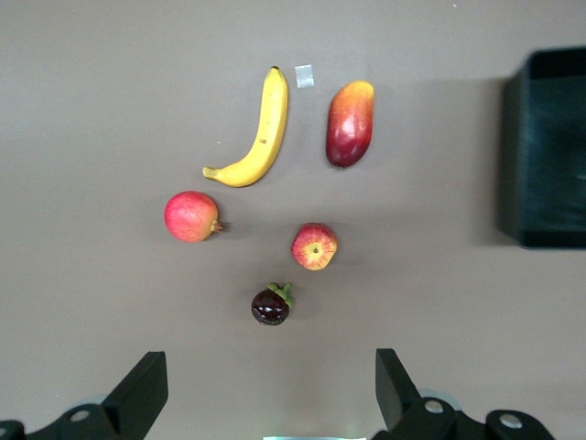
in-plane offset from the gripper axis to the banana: Left by 6.6 cm / up by 10.7 cm.
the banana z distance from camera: 52.6 cm.
